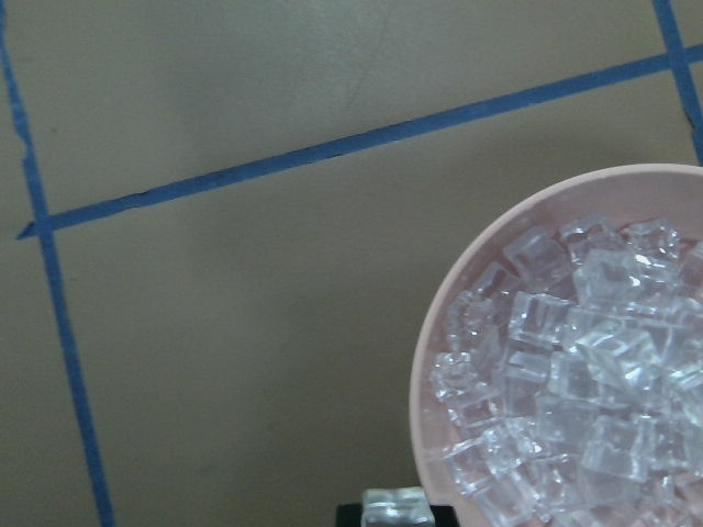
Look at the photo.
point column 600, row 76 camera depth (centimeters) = 31
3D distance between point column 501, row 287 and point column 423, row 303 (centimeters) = 6
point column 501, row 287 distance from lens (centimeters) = 26
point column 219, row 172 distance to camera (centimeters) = 32
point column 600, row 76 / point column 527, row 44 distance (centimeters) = 5
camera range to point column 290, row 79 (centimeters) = 32
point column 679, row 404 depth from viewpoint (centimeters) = 24
